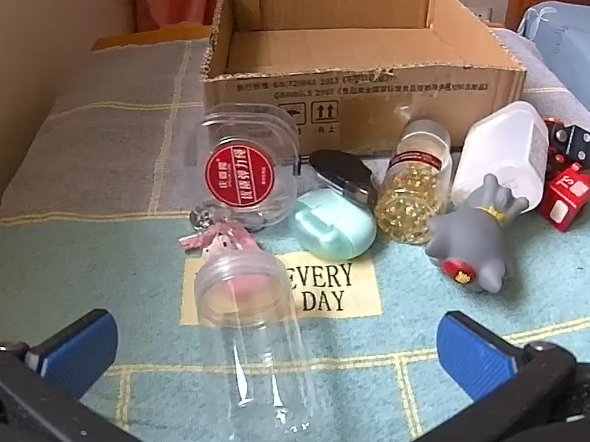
> With respect to the picture, does the grey toy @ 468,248 head down or up to reach the cardboard box @ 300,54?
Up
> Could you work out how the grey toy @ 468,248 must move to reach the white bottle @ 505,144, in terms of the camera's left/right, up/down and forward/back? (Unit: cm)
Right by 4.5 cm / up by 6.4 cm / forward by 4.2 cm
> To reach the cardboard box @ 300,54, does the grey toy need to go left or right, judging by the image?
Left
> To land on the red label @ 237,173, should the cardboard box @ 300,54 move up or down on screen?
Down
